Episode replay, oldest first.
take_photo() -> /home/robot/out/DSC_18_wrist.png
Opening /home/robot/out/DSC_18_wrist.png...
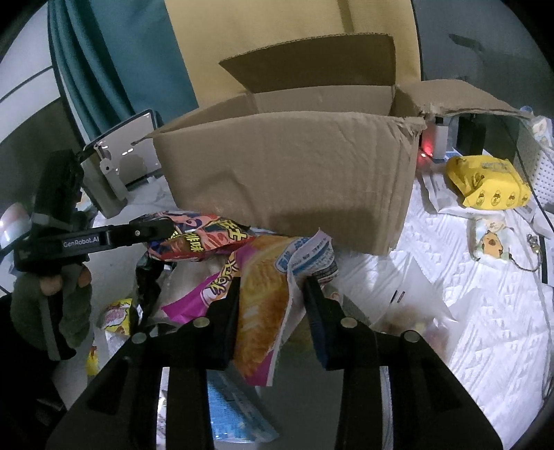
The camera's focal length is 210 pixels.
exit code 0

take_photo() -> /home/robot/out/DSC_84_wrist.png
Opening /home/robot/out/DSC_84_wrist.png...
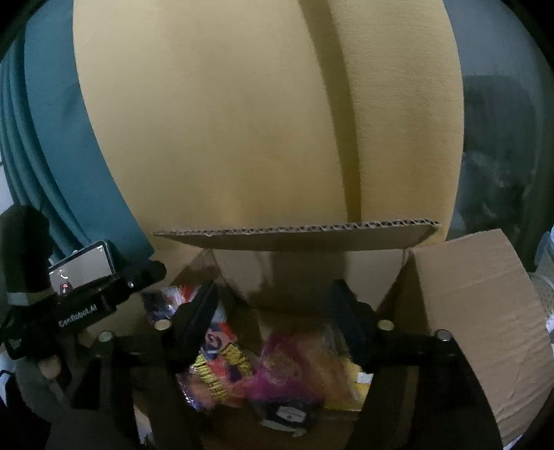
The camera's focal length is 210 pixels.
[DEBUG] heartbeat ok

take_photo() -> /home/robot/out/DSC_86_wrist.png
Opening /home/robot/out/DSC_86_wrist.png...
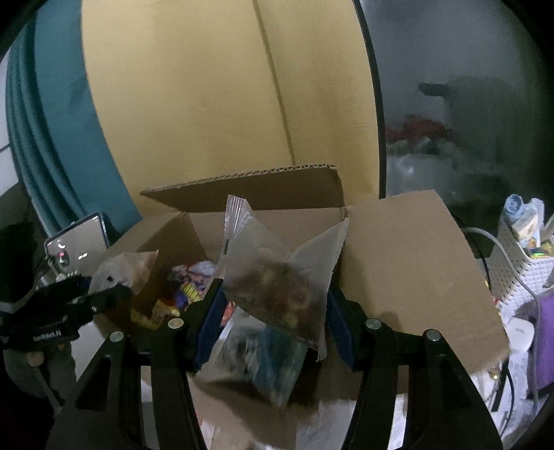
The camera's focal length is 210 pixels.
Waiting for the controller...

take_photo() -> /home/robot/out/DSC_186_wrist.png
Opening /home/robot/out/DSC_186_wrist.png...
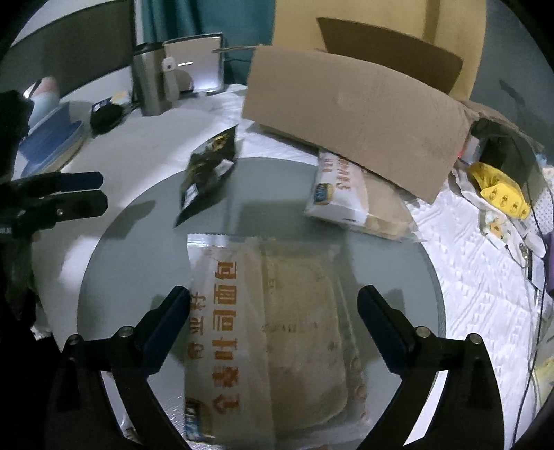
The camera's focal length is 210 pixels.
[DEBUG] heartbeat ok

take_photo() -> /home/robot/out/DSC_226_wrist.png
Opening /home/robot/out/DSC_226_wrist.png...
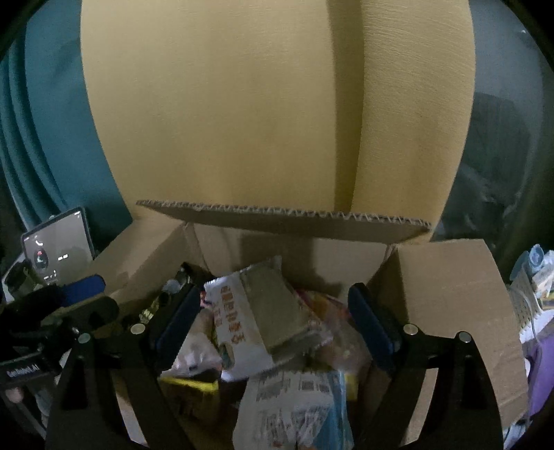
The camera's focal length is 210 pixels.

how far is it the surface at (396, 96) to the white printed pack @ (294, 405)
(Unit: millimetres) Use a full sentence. The real-world distance between the surface at (396, 96) and the white printed pack @ (294, 405) is approximately 231 millimeters.
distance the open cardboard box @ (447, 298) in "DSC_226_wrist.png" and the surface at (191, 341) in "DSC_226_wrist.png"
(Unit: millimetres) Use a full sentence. Measured in 3D, the distance from the open cardboard box @ (447, 298) in "DSC_226_wrist.png" to the surface at (191, 341) in "DSC_226_wrist.png" is 240 millimeters.
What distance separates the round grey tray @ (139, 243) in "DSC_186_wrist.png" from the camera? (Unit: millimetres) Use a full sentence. The camera is separated from the round grey tray @ (139, 243) in "DSC_186_wrist.png" by 160 millimeters.
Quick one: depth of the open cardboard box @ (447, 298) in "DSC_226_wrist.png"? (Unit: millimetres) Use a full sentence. Looking through the camera, the open cardboard box @ (447, 298) in "DSC_226_wrist.png" is about 130 millimeters away.
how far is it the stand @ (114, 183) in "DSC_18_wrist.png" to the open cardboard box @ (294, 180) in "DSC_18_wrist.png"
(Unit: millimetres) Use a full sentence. The segment joining the stand @ (114, 183) in "DSC_18_wrist.png" and the open cardboard box @ (294, 180) in "DSC_18_wrist.png" has a length of 403 millimeters.
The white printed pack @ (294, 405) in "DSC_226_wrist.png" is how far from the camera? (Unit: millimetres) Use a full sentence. The white printed pack @ (294, 405) in "DSC_226_wrist.png" sits 113 millimeters from the camera.
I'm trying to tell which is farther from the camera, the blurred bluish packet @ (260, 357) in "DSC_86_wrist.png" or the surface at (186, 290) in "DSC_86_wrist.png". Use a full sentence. Seen from the camera, of the blurred bluish packet @ (260, 357) in "DSC_86_wrist.png" and the surface at (186, 290) in "DSC_86_wrist.png" the further one is the surface at (186, 290) in "DSC_86_wrist.png".
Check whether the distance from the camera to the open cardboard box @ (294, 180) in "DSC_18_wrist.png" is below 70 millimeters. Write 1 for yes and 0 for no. 0
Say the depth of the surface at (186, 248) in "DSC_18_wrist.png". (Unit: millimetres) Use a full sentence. The camera is separated from the surface at (186, 248) in "DSC_18_wrist.png" by 176 millimeters.
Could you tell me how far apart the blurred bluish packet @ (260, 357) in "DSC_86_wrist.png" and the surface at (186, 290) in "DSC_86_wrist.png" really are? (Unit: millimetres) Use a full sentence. The actual distance between the blurred bluish packet @ (260, 357) in "DSC_86_wrist.png" and the surface at (186, 290) in "DSC_86_wrist.png" is close to 163 millimeters.
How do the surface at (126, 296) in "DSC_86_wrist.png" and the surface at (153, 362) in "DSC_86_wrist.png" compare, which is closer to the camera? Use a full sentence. In the depth comparison of the surface at (126, 296) in "DSC_86_wrist.png" and the surface at (153, 362) in "DSC_86_wrist.png", the closer one is the surface at (153, 362) in "DSC_86_wrist.png".
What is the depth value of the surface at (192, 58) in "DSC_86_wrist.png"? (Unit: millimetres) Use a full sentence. The surface at (192, 58) in "DSC_86_wrist.png" appears at a camera distance of 210 millimeters.
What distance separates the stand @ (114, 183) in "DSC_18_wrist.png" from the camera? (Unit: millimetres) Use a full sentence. Measured from the camera, the stand @ (114, 183) in "DSC_18_wrist.png" is 348 millimeters away.
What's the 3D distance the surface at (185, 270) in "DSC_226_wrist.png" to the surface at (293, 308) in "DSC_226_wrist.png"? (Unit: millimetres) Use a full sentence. The straight-line distance between the surface at (185, 270) in "DSC_226_wrist.png" and the surface at (293, 308) in "DSC_226_wrist.png" is 167 millimeters.
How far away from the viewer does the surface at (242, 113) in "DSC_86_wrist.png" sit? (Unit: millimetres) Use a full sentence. The surface at (242, 113) in "DSC_86_wrist.png" lies at roughly 271 millimeters from the camera.
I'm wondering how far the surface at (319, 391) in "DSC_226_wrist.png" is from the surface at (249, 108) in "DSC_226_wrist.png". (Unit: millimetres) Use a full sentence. The distance of the surface at (249, 108) in "DSC_226_wrist.png" from the surface at (319, 391) in "DSC_226_wrist.png" is about 270 millimeters.
